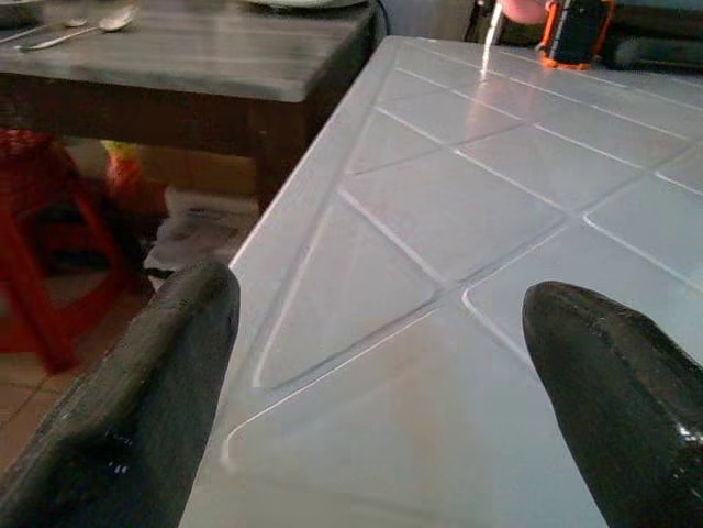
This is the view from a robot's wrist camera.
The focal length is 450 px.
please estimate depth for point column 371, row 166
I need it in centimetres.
Roughly 29.3cm from the viewpoint.
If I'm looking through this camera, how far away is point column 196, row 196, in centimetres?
Roughly 107.9cm from the viewpoint.
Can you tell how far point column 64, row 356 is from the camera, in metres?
Close to 0.997m.
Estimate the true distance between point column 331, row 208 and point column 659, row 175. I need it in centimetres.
It's about 23.9cm.
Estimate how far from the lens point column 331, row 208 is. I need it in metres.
It's roughly 0.244m from the lens.
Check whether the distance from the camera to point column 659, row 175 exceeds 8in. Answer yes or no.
yes
